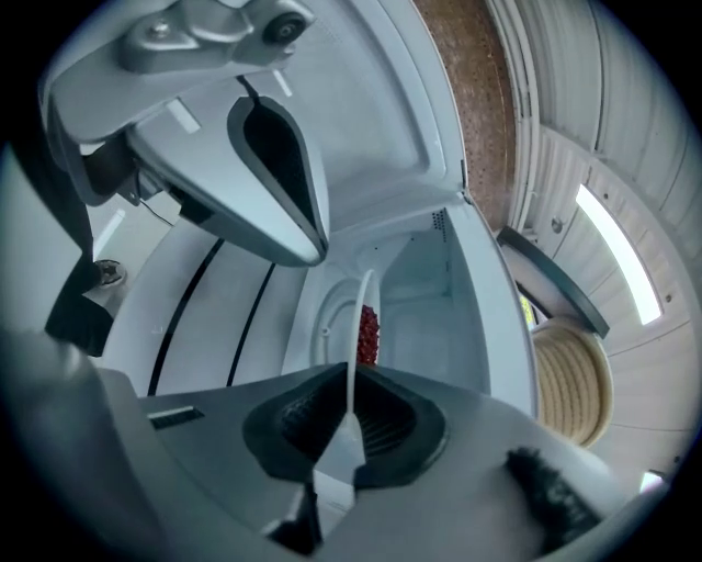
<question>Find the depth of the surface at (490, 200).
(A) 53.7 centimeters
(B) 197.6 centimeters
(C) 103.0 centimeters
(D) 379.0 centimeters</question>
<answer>(B) 197.6 centimeters</answer>
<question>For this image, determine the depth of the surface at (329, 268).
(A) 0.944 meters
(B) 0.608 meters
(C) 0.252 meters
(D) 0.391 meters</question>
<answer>(C) 0.252 meters</answer>
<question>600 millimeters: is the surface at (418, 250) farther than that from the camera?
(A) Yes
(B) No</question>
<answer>(B) No</answer>
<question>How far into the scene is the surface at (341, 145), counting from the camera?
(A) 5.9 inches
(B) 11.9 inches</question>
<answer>(A) 5.9 inches</answer>
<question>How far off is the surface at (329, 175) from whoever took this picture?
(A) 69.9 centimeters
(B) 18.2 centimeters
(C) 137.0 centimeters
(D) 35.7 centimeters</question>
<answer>(B) 18.2 centimeters</answer>
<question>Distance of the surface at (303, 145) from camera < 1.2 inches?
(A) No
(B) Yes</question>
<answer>(A) No</answer>
